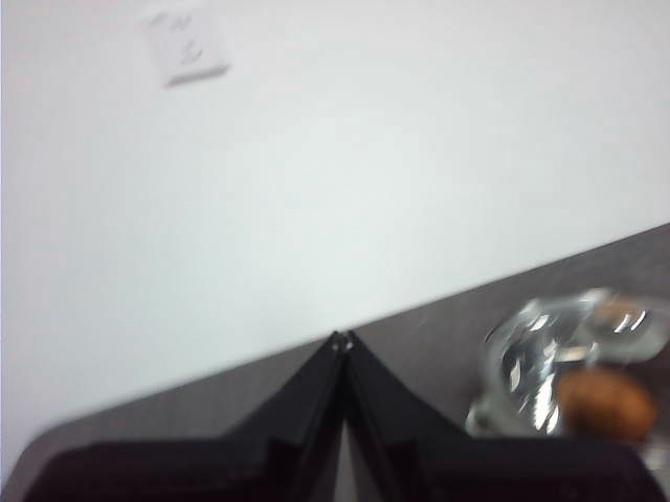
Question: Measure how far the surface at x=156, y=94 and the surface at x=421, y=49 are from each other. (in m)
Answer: 0.413 meters

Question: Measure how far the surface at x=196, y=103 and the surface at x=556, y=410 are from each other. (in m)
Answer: 0.622 meters

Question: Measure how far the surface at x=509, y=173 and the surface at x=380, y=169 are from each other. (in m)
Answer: 0.244 meters

